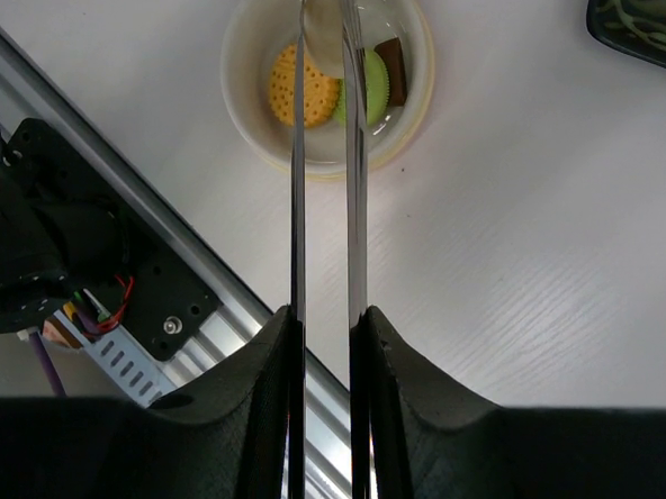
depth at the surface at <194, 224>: 317 mm
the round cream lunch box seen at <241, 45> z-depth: 239 mm
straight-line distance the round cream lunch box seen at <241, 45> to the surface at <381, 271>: 159 mm
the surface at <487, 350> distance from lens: 285 mm
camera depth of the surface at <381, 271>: 292 mm
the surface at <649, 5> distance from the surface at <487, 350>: 211 mm
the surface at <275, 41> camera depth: 257 mm
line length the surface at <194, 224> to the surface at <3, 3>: 212 mm
